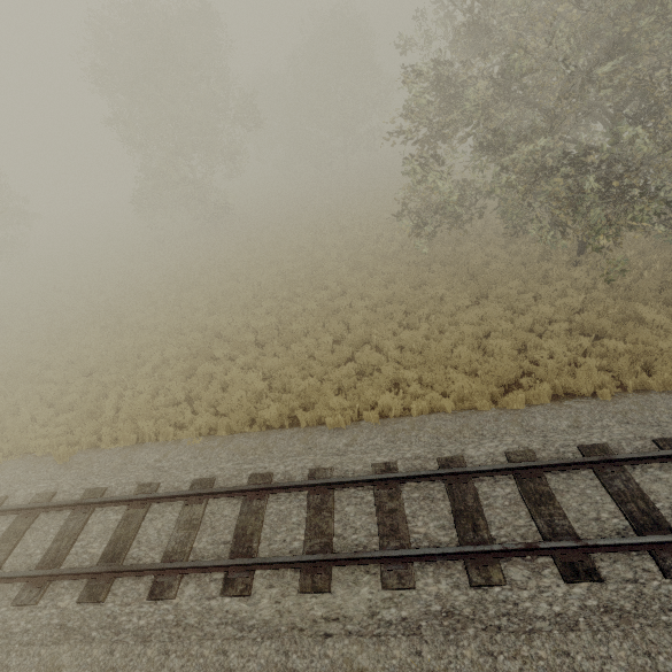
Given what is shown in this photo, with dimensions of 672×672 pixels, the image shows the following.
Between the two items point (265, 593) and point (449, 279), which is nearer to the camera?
point (265, 593)

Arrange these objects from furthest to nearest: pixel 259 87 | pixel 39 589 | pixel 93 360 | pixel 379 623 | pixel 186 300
pixel 259 87, pixel 186 300, pixel 93 360, pixel 39 589, pixel 379 623

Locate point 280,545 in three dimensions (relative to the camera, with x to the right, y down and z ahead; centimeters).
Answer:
(-105, 395, 679)

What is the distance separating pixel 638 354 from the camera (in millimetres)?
10255

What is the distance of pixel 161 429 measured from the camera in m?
10.4

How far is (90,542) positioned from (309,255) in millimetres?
17137

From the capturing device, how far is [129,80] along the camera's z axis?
24.9m

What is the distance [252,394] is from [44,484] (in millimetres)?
5779

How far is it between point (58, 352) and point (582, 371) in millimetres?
20080

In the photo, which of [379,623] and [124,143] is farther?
[124,143]

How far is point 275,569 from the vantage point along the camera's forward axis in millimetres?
6376

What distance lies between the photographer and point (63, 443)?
429 inches

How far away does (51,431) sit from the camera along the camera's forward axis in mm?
11264

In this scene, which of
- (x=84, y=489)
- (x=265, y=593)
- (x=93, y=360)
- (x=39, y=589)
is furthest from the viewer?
(x=93, y=360)

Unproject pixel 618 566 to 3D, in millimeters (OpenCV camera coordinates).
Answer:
(4347, 3565, 5694)

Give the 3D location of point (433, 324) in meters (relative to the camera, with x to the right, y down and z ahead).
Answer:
(3.36, -0.38, 12.85)

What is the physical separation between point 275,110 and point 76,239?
26545mm

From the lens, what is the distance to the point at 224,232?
29.5m

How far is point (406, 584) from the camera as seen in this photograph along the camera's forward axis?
231 inches

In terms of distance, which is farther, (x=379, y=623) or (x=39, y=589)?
(x=39, y=589)

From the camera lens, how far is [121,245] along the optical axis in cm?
3241

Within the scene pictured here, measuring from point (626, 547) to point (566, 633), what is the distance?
5.54ft
